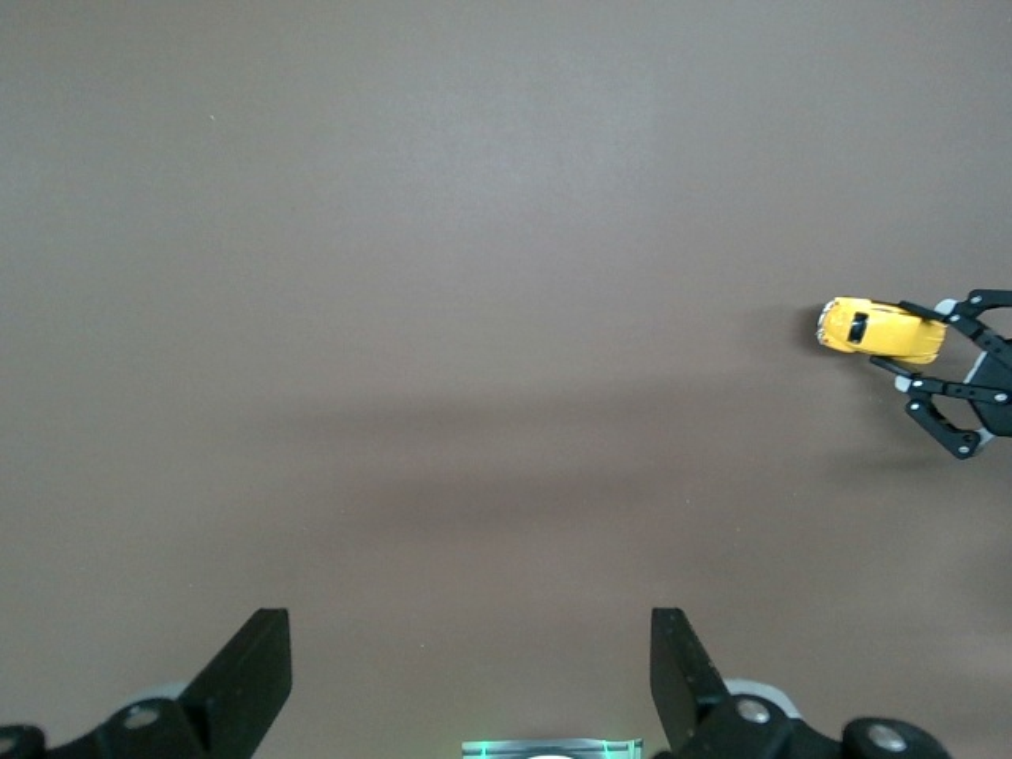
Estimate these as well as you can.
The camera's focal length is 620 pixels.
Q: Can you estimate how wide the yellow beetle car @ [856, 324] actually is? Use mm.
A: Around 43 mm, I'd say.
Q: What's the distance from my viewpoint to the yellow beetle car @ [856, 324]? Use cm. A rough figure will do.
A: That's 53 cm.
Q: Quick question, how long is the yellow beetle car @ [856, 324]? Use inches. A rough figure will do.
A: I'd put the yellow beetle car @ [856, 324] at 4 in.
